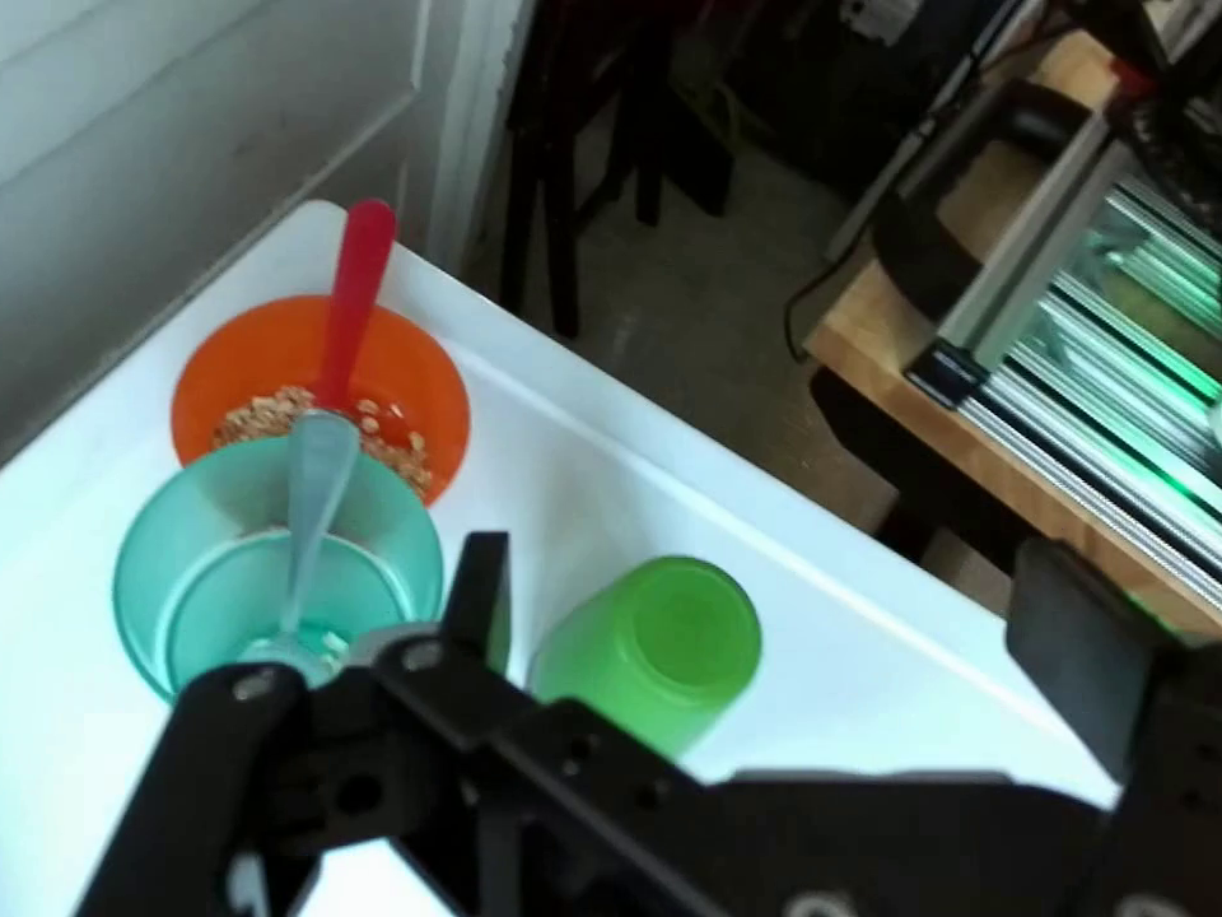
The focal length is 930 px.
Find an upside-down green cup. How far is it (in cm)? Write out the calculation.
Location: (667, 650)
Endpoints: (591, 597), (720, 716)
Apparent size = √((720 − 591)² + (716 − 597)²) = 176 px
True size ≈ 6.0 cm
Depth = focal length × true size / apparent size = 930 × 6.0 / 176 = 31.7 cm
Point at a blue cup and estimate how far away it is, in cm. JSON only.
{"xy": [177, 561], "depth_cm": 23.7}
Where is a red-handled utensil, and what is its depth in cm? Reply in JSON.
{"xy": [359, 292], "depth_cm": 39.7}
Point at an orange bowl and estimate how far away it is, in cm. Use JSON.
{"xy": [439, 401], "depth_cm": 40.8}
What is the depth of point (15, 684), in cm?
35.2
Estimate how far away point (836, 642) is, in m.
0.445
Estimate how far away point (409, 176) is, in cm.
117.9
